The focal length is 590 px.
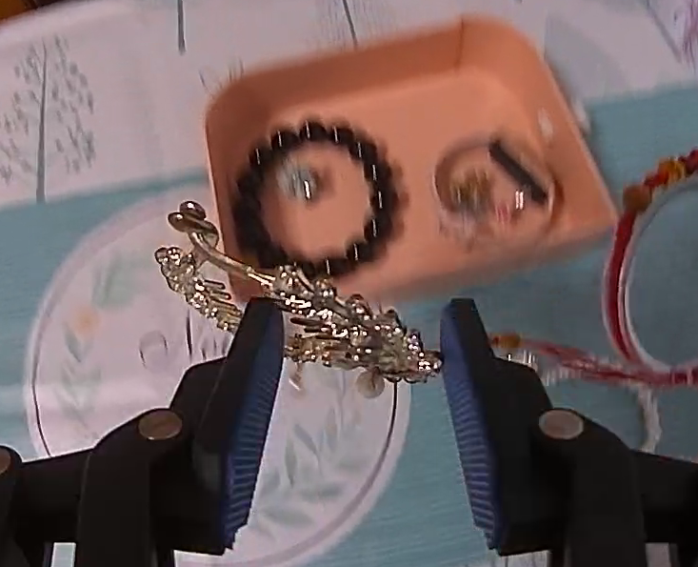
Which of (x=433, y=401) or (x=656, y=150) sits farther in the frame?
(x=656, y=150)

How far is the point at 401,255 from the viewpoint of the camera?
297mm

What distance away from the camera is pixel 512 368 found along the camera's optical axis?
10.0 centimetres

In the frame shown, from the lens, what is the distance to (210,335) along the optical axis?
0.960ft

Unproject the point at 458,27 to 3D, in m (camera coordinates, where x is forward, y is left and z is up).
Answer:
(0.287, -0.059, 0.135)

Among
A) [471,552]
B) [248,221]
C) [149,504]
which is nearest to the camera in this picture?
[149,504]

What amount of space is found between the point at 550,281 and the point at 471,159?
7.9cm

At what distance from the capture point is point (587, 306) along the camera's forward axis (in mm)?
287

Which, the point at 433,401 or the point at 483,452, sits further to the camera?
the point at 433,401

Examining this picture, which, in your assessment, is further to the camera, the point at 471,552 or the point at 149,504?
the point at 471,552

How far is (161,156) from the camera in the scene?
32.2cm

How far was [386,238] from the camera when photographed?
0.30 m

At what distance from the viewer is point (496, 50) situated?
0.983ft

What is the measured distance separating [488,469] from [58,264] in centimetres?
29.2

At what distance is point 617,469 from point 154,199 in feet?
0.95

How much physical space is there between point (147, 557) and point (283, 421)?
221 millimetres

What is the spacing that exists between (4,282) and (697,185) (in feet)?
1.12

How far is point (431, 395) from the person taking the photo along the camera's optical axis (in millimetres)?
280

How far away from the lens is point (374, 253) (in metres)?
0.29

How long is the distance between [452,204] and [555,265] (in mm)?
63

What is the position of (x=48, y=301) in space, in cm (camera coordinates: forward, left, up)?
(30.0, 16.8, -1.7)

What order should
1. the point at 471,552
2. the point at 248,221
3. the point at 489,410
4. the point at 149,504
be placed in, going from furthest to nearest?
the point at 248,221, the point at 471,552, the point at 489,410, the point at 149,504

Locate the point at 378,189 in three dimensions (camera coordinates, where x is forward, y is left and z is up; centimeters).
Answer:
(29.9, -1.5, 4.8)
